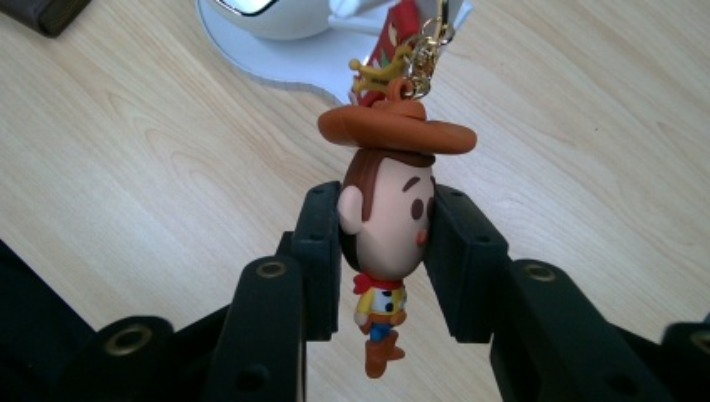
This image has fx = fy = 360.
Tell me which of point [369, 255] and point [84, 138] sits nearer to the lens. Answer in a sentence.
Pretty sure it's point [369, 255].
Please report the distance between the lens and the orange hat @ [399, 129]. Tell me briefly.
Roughly 85 millimeters from the viewpoint.
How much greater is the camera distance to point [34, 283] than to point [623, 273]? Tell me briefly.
Close to 44 millimeters.
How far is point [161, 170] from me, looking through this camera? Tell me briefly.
Maybe 291 millimeters.
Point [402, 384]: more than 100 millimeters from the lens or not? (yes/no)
yes
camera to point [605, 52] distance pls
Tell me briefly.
Close to 306 millimeters.
